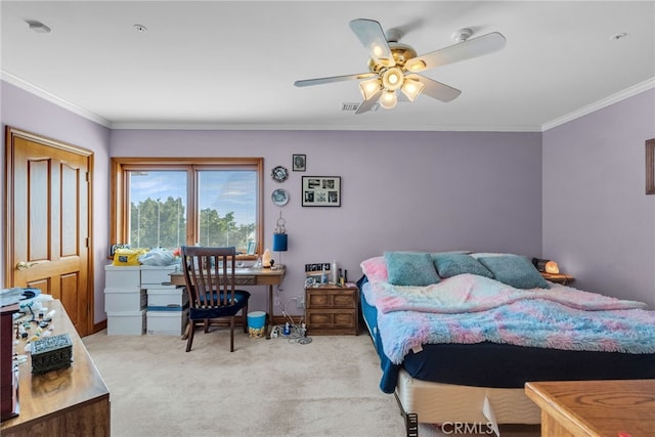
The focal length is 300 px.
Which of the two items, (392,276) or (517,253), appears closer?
(392,276)

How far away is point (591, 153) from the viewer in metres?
3.21

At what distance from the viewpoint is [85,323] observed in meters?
3.37

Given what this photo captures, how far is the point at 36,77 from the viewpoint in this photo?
2.53 metres

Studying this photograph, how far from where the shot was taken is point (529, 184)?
390 centimetres

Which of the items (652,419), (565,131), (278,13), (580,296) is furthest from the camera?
(565,131)

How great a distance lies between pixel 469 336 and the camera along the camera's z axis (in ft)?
5.90

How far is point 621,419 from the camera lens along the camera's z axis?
0.57 meters

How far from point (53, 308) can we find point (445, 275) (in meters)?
3.22

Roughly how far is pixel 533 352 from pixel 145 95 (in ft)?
12.1

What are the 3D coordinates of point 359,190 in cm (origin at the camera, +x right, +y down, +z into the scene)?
(41, -35, 386)

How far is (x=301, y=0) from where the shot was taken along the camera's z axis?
1.63 metres

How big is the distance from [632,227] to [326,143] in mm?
3183

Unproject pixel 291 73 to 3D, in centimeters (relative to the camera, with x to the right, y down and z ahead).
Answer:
(-29, -117, 246)

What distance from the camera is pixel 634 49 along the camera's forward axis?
2117mm

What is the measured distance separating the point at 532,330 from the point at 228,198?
11.3 ft

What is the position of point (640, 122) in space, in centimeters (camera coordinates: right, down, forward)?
(281, -87, 273)

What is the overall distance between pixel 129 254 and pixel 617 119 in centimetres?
525

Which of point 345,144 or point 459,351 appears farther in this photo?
point 345,144

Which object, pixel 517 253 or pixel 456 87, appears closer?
pixel 456 87

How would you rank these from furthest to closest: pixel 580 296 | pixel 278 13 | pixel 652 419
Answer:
pixel 580 296 > pixel 278 13 > pixel 652 419

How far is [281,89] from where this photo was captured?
277 cm

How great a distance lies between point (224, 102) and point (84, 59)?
1.13 m
